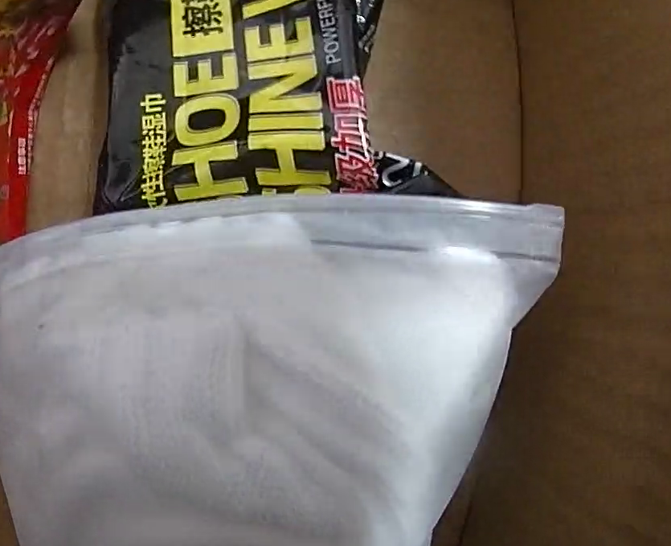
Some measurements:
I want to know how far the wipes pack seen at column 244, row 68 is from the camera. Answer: 101 millimetres
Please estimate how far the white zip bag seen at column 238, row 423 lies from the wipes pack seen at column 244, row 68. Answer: 74 millimetres
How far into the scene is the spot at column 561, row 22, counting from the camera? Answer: 111 millimetres
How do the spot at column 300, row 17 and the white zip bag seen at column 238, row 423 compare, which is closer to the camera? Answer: the white zip bag seen at column 238, row 423
